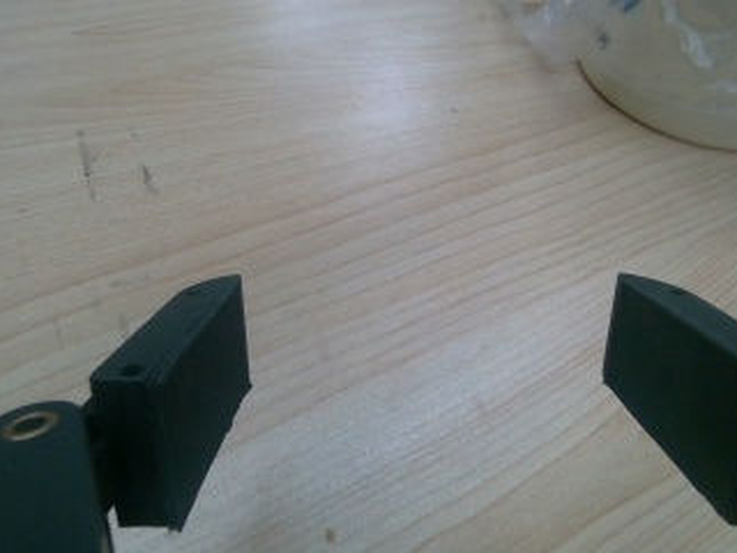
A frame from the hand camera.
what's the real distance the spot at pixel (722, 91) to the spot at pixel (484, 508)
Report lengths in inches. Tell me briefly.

Close to 8.4 inches.

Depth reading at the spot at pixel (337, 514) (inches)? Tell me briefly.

Close to 5.6 inches.

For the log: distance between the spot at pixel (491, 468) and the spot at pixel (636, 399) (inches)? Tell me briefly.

Somewhere around 2.9 inches.

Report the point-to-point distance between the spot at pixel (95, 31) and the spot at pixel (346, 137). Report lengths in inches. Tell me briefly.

6.0 inches or so.

